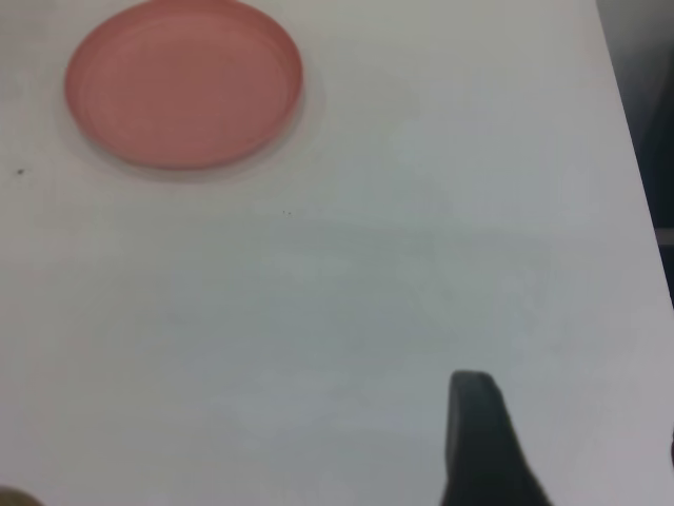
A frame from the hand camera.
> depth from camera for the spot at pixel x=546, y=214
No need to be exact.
Roughly 52 cm from the viewpoint.
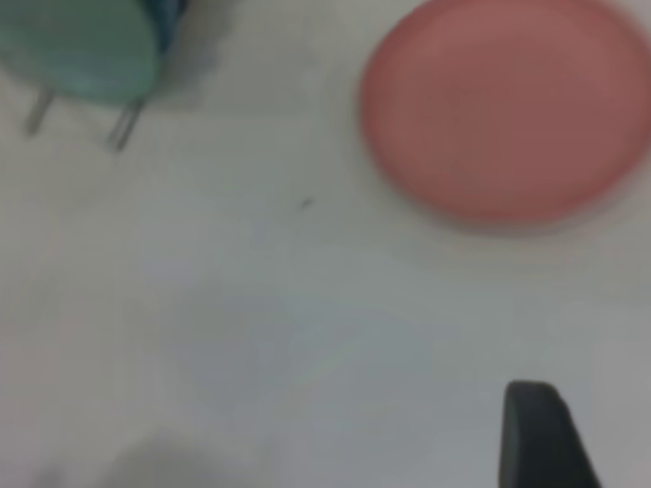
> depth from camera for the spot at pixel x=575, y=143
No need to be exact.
Roughly 49 cm from the viewpoint.
